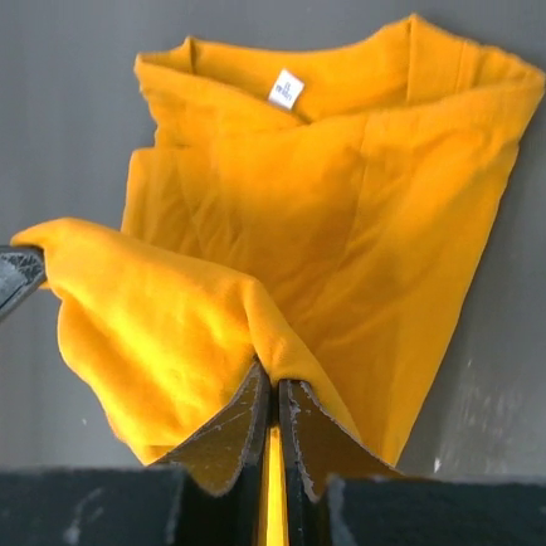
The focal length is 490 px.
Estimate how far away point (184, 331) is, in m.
0.158
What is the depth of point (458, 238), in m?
0.194
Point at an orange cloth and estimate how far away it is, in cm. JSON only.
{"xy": [310, 238], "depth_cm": 22.8}
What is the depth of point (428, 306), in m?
0.202
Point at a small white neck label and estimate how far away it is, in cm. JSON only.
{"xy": [287, 87], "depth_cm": 23.0}
